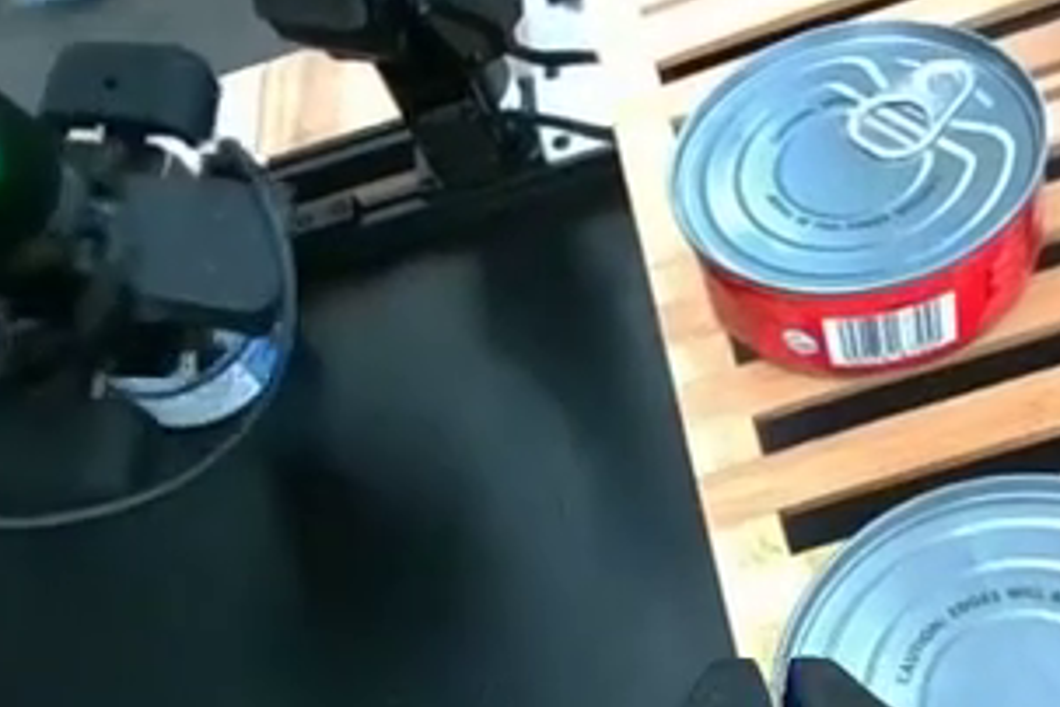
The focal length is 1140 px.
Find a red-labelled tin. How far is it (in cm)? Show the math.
Position in the image: (862, 187)
Edges: (669, 197), (1040, 197)
Apparent span = 1040 - 669 = 371 px
True span ≈ 8.2 cm
Distance = focal length * true span / apparent span = 1140 * 8.2 / 371 = 25.2 cm
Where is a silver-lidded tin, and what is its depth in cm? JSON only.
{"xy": [1058, 691], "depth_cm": 19.0}
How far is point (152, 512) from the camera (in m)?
0.533
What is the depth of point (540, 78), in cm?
56.8
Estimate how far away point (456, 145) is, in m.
0.545
